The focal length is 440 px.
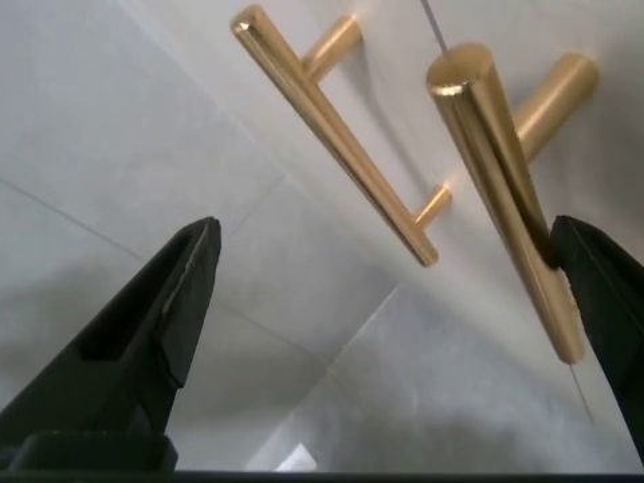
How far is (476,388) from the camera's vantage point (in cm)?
70.2

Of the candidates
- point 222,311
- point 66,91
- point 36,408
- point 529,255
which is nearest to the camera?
point 36,408

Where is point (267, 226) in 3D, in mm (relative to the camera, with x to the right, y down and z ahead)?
(-77, -23, 642)

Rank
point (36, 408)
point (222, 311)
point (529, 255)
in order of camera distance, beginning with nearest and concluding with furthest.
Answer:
point (36, 408)
point (529, 255)
point (222, 311)

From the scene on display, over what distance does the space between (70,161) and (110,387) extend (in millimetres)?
467

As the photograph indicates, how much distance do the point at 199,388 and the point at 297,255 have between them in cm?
27.5

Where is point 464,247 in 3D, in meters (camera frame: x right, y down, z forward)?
(0.096, 0.004, 0.287)

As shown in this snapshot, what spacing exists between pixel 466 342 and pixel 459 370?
50mm

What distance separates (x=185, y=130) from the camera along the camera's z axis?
0.52m

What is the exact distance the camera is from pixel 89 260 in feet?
1.76

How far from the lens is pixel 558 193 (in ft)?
0.47

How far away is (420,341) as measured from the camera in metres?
0.80

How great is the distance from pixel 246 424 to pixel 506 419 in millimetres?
466

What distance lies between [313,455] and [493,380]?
0.36 metres

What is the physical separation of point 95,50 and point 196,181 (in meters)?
0.17

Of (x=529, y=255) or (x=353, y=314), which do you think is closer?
(x=529, y=255)

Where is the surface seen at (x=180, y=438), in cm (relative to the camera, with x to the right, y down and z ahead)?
(-24.1, 33.7, 77.1)

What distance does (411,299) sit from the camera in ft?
2.78

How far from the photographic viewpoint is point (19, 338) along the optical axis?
550 millimetres

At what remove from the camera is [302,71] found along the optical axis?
0.15 metres

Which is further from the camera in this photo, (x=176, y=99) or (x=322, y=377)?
(x=322, y=377)

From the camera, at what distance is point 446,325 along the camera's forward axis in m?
0.78

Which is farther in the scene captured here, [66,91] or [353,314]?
[353,314]
